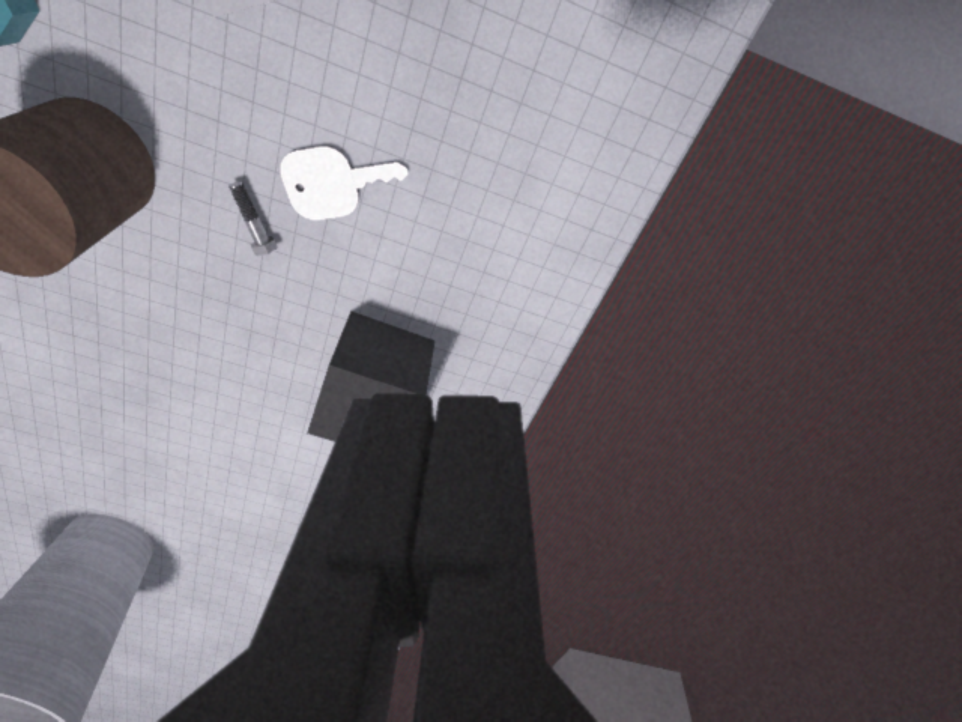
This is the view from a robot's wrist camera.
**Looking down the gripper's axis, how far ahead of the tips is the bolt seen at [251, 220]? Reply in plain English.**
Approx. 146 millimeters.

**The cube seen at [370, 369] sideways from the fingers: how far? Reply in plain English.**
It comes to 44 millimeters to the left.

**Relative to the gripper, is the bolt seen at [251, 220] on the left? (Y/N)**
Y

